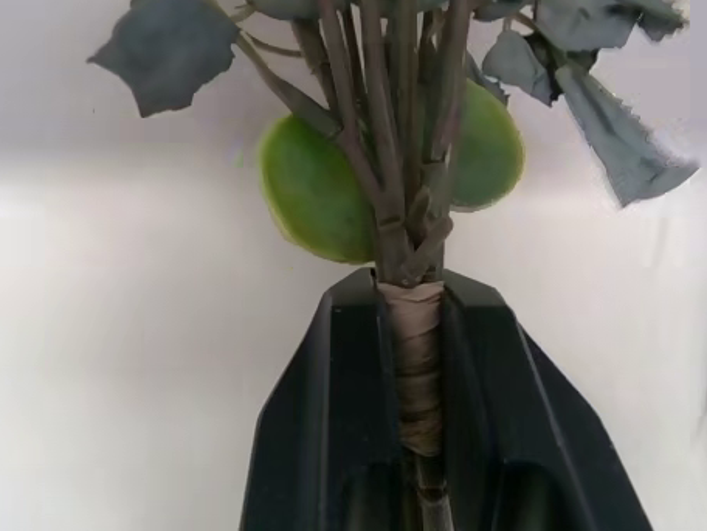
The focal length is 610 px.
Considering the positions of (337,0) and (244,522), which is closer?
(244,522)

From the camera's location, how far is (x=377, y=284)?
0.288 feet

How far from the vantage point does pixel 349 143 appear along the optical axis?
0.09m

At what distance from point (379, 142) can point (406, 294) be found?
22mm

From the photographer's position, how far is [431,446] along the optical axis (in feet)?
0.28

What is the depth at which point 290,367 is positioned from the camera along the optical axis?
0.239ft

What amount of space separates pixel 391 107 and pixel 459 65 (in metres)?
0.01

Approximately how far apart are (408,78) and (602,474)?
5.5 cm

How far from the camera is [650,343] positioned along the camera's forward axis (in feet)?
0.55

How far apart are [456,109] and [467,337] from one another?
32mm

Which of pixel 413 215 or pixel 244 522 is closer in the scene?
pixel 244 522

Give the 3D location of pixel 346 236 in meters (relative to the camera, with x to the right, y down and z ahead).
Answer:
(-0.001, -0.004, 0.089)

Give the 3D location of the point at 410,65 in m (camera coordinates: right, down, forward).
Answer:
(0.008, -0.028, 0.085)

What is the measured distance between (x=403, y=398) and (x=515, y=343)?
1.9cm

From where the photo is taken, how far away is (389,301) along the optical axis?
0.284 ft

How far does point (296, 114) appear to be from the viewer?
3.54 inches

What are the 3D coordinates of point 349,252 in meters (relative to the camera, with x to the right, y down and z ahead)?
(-0.001, -0.002, 0.090)

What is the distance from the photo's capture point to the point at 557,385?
0.07 metres

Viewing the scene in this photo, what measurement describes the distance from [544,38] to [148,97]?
0.07 m

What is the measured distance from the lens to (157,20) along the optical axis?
9.1cm

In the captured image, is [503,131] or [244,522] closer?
[244,522]
